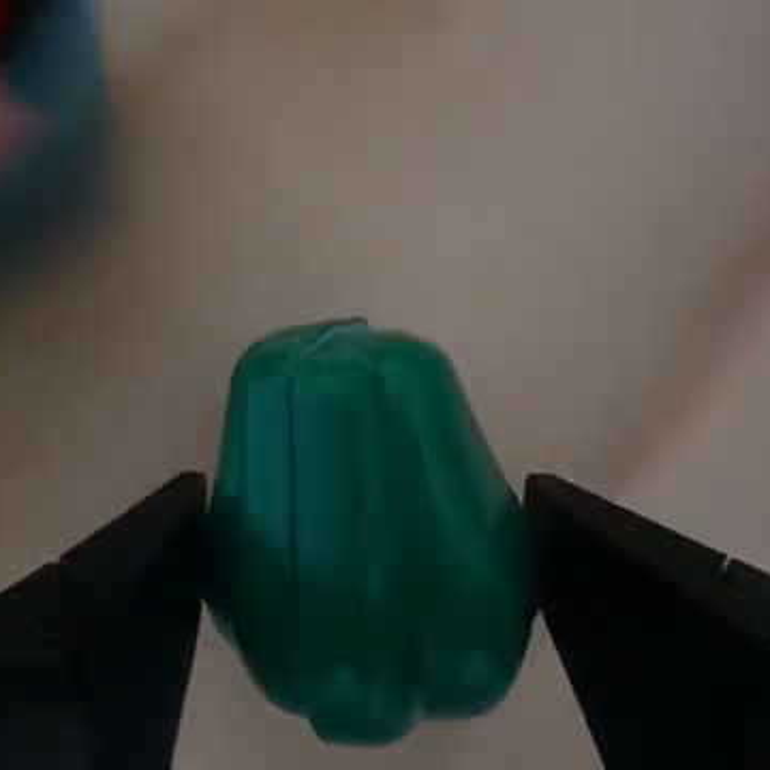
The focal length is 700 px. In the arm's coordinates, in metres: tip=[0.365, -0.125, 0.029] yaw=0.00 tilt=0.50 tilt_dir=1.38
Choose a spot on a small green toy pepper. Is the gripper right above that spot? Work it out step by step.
Small green toy pepper: at (362, 525)
Spot straight below the gripper: (368, 512)
Offset right in the picture ≈ -0.005 m
Offset up in the picture ≈ -0.001 m
Picture right, in the arm's axes = (cos(yaw), sin(yaw)) = (cos(0.00), sin(0.00)) = (1.000, 0.000)
Picture up, in the arm's axes = (-sin(yaw), cos(yaw)) = (0.000, 1.000)
Move = offset right × picture right + offset up × picture up = -0.005 × (1.000, 0.000) + (-0.001) × (0.000, 1.000) = (-0.005, -0.001) m
Goal = tip + move = (0.365, -0.125) + (-0.005, -0.001) = (0.360, -0.126) m
Length of the move = √((-0.005)² + (-0.001)²) = 0.005 m
Lined up (within 0.02 m)? 0.005 < 0.02, so yes
